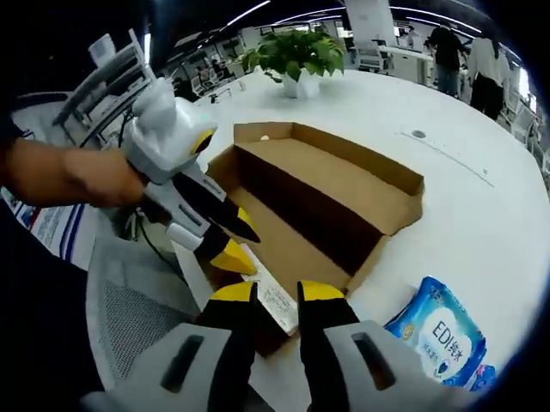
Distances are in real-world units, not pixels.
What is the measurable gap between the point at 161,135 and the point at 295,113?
516 millimetres

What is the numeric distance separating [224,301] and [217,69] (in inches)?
267.98

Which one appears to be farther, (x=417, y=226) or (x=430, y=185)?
(x=430, y=185)

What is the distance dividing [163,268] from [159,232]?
1544 millimetres

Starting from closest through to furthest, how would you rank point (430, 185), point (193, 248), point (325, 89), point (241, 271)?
point (193, 248)
point (241, 271)
point (430, 185)
point (325, 89)

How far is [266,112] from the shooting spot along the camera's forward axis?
61.0 centimetres

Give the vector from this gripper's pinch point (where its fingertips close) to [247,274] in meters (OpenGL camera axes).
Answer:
(-0.041, -0.020, -0.051)

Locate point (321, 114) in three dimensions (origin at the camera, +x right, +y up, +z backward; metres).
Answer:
(0.141, 0.269, -0.492)

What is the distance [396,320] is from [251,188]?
1.081 ft

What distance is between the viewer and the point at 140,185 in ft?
0.394

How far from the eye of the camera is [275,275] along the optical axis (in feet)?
0.775

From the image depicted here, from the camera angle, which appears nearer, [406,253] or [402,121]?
[406,253]

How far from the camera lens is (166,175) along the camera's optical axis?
128 mm

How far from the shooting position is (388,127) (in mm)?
375

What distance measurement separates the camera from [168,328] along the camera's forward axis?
191 mm

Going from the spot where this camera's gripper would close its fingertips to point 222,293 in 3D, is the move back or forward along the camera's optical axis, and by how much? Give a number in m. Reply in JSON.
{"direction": "back", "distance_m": 0.039}

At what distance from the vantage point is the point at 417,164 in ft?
0.921

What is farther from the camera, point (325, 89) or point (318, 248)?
point (325, 89)

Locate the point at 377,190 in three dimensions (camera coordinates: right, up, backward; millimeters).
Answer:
(143, 17, -225)

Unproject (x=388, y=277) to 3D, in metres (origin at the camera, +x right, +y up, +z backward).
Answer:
(0.148, -0.098, -0.188)

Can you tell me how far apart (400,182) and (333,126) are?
26.1cm

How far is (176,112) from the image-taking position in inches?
4.46

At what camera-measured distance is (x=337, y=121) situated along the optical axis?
0.446 m

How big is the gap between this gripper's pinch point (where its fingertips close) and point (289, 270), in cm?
11.4

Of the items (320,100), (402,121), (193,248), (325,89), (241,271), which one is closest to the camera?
(193,248)

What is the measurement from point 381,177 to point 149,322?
0.442m

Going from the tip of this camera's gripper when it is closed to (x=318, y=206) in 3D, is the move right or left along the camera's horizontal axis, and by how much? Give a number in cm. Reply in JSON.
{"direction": "right", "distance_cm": 4.0}
